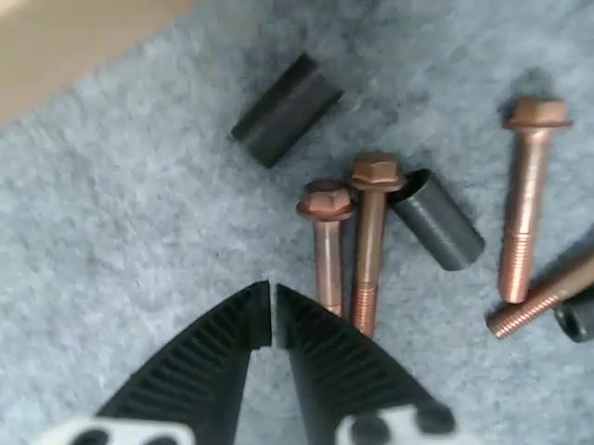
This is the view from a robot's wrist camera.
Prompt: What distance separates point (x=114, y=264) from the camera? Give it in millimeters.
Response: I'd estimate 174 mm.

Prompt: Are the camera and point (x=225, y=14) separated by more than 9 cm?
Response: yes

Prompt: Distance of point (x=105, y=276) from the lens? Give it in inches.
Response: 6.9 in from the camera.

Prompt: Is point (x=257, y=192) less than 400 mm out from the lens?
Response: yes

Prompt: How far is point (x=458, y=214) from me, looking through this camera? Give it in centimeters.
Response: Estimated at 15.2 cm.

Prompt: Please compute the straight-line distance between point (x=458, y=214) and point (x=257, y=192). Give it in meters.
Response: Close to 0.074 m.

